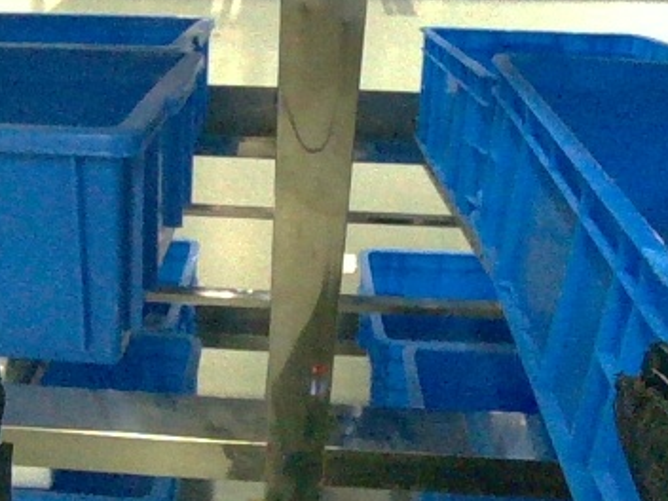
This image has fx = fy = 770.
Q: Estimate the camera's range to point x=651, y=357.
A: It's roughly 10.5 cm from the lens.
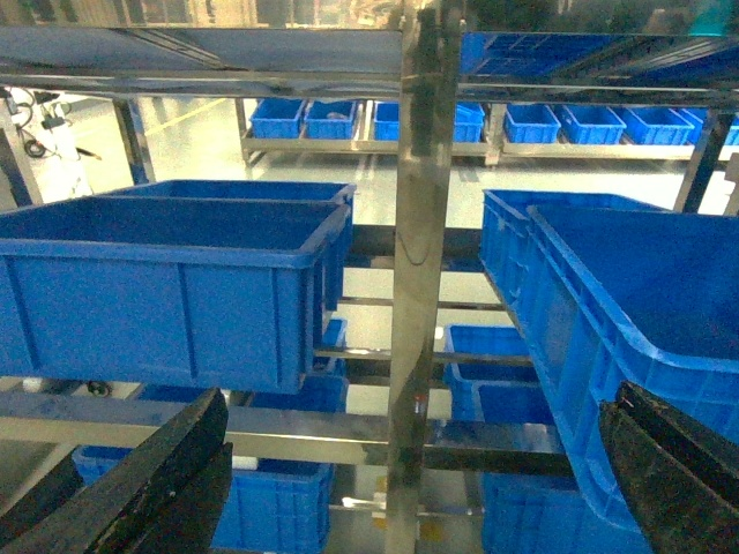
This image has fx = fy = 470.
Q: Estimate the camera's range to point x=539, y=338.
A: It's roughly 60.5 cm from the lens.
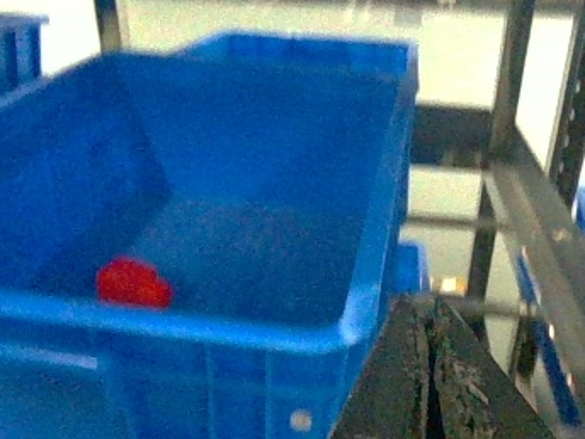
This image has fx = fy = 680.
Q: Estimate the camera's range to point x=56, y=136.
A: It's roughly 63.4 cm from the lens.
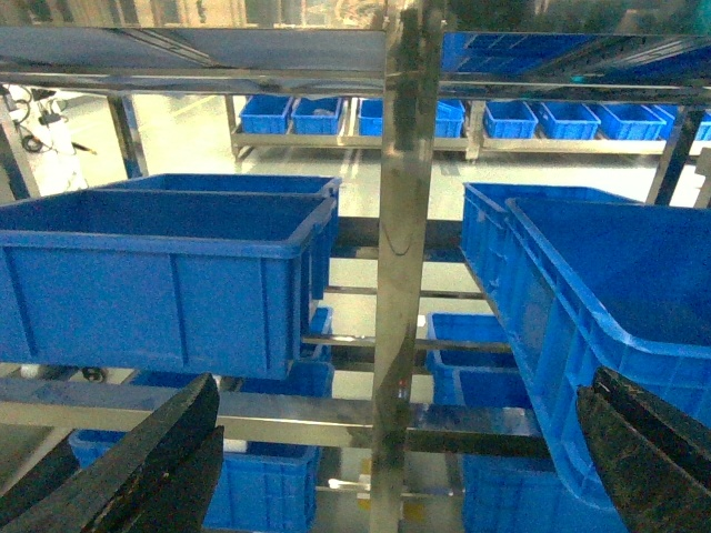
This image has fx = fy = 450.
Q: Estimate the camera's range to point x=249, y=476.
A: It's roughly 75.0 cm from the lens.
